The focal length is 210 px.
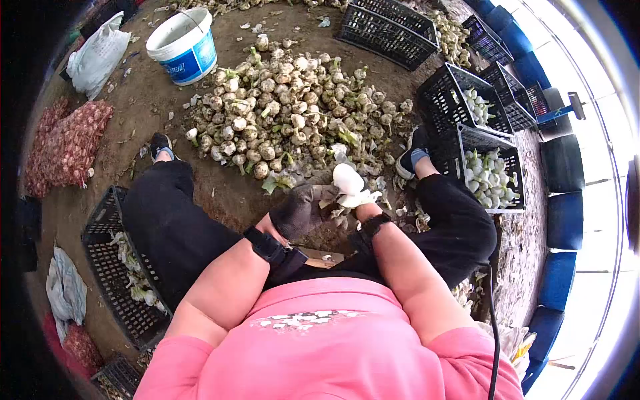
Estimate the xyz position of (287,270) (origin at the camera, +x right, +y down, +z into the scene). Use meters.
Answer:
(-0.070, 0.106, 0.321)

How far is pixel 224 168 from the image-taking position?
596 mm

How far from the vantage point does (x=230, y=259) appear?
0.273 metres

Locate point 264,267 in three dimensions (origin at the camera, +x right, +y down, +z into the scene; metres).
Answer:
(-0.099, 0.094, 0.295)

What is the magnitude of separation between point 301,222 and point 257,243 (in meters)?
0.077

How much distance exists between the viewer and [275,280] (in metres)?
0.317

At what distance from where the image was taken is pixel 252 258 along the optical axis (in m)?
0.279

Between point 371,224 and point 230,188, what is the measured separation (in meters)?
0.461

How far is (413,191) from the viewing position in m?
0.718

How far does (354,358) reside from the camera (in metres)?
0.139

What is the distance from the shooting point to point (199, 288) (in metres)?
0.240

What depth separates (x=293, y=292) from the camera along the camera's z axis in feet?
0.876

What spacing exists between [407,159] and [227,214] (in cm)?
64.7

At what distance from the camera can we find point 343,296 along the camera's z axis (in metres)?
0.267

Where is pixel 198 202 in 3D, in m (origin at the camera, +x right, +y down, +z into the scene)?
(-0.429, -0.014, 0.575)
